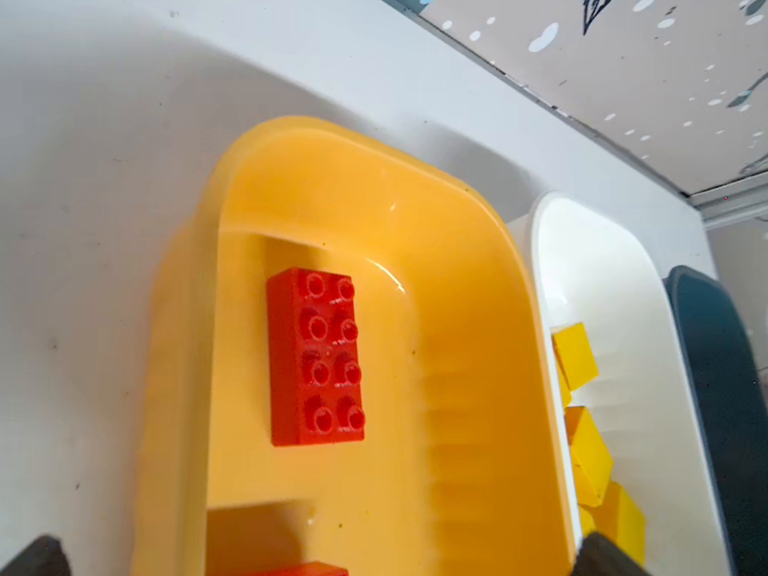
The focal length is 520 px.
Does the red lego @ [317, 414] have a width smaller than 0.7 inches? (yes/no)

no

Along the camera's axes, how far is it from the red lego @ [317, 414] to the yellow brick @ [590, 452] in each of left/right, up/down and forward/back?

right by 5.9 inches / down by 1.8 inches / forward by 3.7 inches

